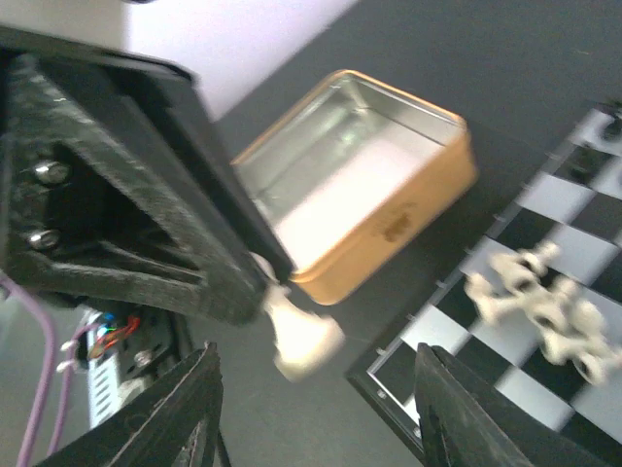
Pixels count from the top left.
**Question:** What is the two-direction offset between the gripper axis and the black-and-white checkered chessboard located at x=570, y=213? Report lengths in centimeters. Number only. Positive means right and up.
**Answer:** (16.9, -2.5)

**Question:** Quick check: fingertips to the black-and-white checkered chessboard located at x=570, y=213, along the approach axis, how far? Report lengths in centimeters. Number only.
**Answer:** 16.2

